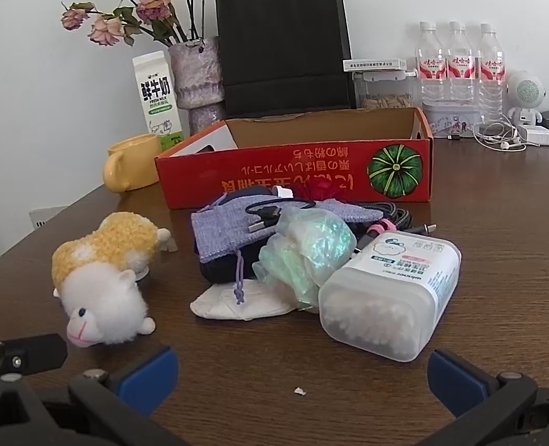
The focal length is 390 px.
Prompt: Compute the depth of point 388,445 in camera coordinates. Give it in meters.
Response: I'd estimate 0.154 m.

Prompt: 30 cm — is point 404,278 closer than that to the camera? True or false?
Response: true

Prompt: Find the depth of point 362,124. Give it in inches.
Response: The depth is 23.4 in.

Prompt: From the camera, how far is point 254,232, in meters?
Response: Depth: 0.277 m.

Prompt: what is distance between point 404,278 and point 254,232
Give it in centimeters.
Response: Approximately 11.6 cm.

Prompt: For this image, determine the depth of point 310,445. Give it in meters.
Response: Depth: 0.164 m.

